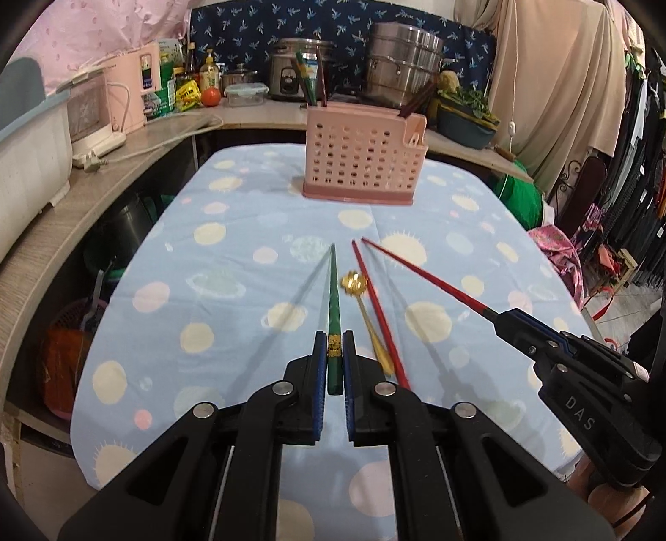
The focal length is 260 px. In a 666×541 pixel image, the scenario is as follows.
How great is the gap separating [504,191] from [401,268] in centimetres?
88.0

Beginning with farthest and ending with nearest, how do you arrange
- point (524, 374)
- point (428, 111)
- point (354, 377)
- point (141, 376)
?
point (428, 111)
point (524, 374)
point (141, 376)
point (354, 377)

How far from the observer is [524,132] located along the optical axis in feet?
3.026

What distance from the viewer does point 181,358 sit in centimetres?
19.9

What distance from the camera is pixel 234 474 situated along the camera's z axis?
0.039 metres

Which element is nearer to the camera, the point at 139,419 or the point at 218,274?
the point at 139,419

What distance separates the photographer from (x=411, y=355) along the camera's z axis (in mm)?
229

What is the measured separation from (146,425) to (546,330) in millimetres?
312

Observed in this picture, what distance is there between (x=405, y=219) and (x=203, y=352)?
1.066 ft

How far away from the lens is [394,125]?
0.315 m

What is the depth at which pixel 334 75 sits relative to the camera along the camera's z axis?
38.14 inches

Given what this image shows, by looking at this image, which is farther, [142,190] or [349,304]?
[142,190]

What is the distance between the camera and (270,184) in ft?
1.389

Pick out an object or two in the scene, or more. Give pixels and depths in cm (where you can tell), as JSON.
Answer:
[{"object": "small gold spoon", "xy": [354, 282], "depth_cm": 27.6}, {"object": "green chopstick", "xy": [333, 300]}, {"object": "blue spotted tablecloth", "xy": [232, 258], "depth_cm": 29.1}]

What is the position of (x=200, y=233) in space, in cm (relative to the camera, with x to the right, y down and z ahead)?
(-17.9, -5.0, 31.6)

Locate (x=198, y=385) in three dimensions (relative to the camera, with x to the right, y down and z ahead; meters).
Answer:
(-0.115, 0.098, 0.185)

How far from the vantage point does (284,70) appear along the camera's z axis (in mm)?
703

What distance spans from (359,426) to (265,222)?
320 millimetres
